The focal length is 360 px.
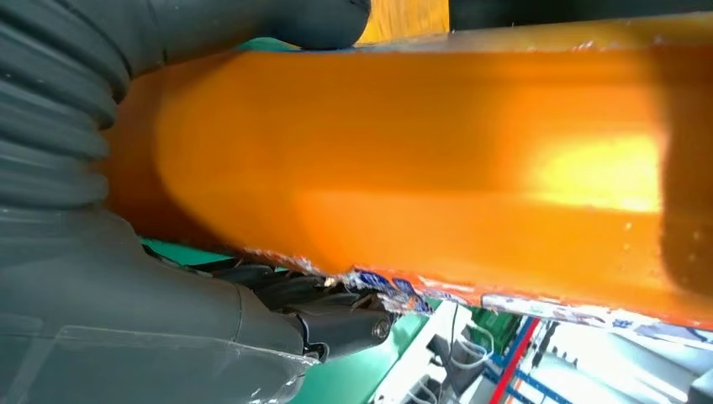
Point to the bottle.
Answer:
[404,160]

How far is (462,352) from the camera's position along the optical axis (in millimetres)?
842
